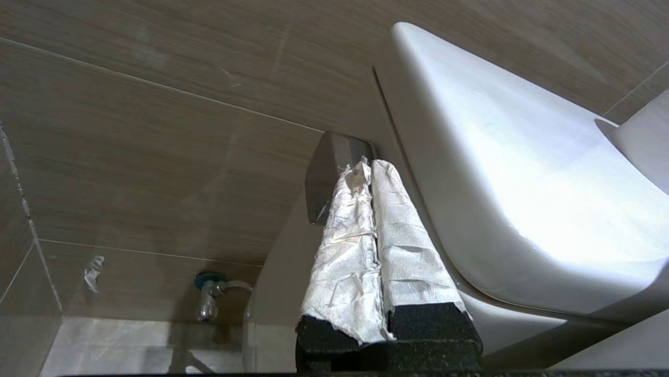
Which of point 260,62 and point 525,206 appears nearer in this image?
point 525,206

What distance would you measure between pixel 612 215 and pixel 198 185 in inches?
16.28

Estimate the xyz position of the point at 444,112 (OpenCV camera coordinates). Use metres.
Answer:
(0.047, -0.035, 0.144)

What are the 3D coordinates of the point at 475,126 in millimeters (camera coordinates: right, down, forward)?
(61, -30, 147)

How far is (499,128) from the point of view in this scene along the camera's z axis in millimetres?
158

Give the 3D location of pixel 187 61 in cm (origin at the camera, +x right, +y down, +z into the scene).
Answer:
(-13.8, -12.5, 31.6)

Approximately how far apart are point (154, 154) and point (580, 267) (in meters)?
0.411

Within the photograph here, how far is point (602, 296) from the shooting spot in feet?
0.413

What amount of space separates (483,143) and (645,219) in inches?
4.06

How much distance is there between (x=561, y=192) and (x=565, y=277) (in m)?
0.044

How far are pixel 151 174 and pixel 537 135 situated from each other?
408 millimetres

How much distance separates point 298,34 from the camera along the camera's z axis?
0.309 metres

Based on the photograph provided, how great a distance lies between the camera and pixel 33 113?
33.4 centimetres

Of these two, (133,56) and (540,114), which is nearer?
(540,114)

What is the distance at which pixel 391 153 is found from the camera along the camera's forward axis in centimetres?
16.8

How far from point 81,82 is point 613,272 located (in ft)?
1.367

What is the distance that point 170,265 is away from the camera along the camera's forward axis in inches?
22.34

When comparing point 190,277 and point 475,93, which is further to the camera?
point 190,277

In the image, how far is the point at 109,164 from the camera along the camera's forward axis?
395mm

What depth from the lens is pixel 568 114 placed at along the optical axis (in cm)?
24.0

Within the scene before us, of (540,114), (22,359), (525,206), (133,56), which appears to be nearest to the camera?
(525,206)

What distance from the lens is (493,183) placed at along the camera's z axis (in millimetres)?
121

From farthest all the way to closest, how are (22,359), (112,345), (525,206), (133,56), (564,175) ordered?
1. (112,345)
2. (22,359)
3. (133,56)
4. (564,175)
5. (525,206)
